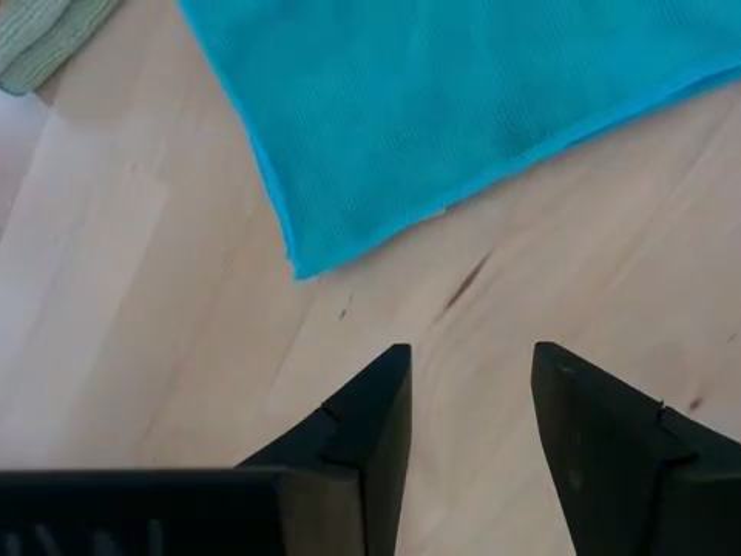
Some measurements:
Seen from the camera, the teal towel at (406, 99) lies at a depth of nineteen centimetres.
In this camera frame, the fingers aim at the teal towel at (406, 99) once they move up.
